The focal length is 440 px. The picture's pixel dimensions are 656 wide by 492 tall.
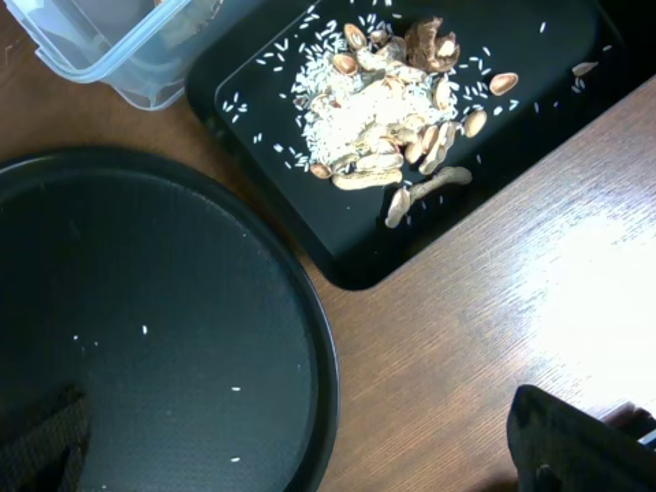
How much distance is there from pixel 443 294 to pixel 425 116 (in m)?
0.130

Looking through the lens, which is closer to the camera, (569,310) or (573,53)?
(573,53)

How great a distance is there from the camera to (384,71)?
0.995 ft

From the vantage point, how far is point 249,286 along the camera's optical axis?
332 mm

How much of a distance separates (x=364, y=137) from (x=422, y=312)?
5.39 inches

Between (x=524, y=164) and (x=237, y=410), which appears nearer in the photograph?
(x=524, y=164)

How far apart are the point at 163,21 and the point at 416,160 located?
18.4cm

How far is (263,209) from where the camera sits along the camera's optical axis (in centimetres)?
32.8

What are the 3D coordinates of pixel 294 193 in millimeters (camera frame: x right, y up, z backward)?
(-25, 38, -324)

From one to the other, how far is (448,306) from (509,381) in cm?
7.6

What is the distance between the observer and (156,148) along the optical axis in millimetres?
322

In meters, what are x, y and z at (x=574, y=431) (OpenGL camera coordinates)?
(0.041, -0.031, -0.076)

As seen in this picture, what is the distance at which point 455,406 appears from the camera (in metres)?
0.350

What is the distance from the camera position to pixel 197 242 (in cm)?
32.8

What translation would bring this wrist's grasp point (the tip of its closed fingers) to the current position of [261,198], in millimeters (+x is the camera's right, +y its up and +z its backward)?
(-42, 69, -231)

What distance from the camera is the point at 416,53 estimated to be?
29.2 centimetres

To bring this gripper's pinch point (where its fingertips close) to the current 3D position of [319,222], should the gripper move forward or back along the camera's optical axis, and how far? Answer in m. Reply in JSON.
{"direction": "forward", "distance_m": 0.233}

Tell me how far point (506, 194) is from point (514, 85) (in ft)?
0.248

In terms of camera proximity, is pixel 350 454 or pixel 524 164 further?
pixel 350 454

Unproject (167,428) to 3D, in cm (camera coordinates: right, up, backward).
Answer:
(-12.9, -14.7, -34.7)

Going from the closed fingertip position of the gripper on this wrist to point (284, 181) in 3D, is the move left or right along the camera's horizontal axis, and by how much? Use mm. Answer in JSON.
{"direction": "left", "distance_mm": 25}

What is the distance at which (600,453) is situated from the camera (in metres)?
0.070

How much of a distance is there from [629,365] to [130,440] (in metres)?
0.392

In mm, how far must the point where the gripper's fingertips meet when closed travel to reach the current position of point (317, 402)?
263

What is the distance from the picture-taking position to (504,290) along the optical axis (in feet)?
1.111
